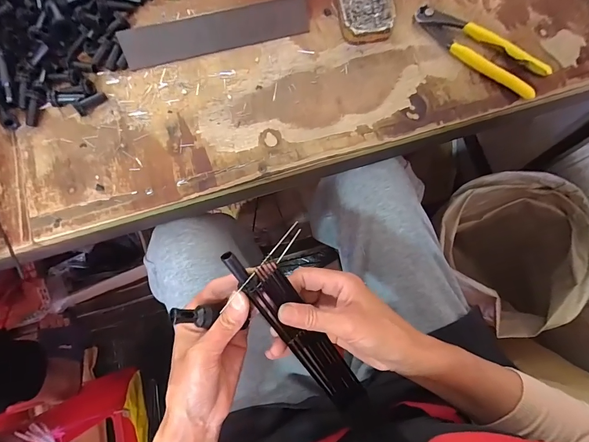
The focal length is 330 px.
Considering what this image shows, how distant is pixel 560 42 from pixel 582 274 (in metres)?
0.44

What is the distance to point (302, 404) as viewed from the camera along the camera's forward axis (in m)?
0.39

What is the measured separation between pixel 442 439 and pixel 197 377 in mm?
194

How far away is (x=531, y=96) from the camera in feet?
1.20

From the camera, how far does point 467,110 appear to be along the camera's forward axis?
37.9 centimetres

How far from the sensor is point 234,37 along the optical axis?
414mm

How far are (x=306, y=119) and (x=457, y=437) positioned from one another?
13.35 inches

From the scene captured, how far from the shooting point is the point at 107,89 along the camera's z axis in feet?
1.32

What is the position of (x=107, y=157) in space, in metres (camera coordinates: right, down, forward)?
(-0.211, -0.070, 0.383)

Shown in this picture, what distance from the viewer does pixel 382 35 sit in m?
0.39

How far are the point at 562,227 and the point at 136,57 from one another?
828 mm

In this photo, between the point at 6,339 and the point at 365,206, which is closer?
the point at 365,206

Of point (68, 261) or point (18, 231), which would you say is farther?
point (68, 261)

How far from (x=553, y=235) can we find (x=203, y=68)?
0.78 metres

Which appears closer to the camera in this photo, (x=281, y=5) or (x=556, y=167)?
(x=281, y=5)

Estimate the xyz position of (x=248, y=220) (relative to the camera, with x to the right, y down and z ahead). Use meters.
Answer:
(-0.153, 0.001, 1.089)

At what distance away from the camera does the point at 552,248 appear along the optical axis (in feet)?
2.37

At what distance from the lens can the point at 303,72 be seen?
0.40m

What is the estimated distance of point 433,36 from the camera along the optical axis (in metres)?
0.40

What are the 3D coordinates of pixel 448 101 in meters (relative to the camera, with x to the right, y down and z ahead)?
(0.176, -0.134, 0.383)

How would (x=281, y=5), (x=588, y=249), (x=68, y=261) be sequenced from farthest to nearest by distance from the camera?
1. (x=68, y=261)
2. (x=588, y=249)
3. (x=281, y=5)

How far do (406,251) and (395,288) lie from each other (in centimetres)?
5.0

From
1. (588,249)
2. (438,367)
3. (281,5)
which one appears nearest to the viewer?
(438,367)
